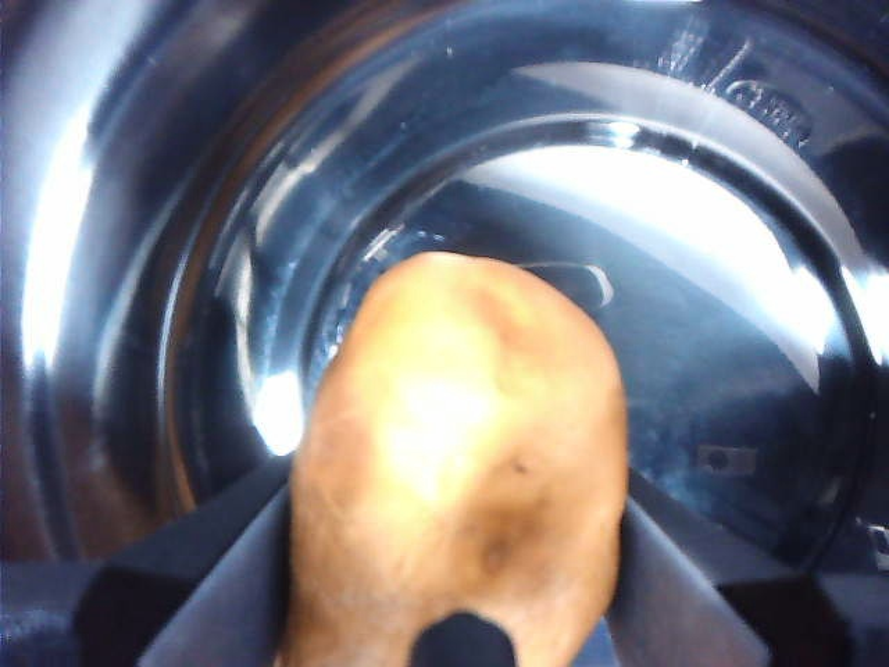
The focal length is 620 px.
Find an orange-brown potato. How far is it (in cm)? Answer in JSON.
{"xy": [459, 482], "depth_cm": 8.0}
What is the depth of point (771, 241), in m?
0.158
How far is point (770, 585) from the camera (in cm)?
7.2
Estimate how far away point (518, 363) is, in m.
0.086
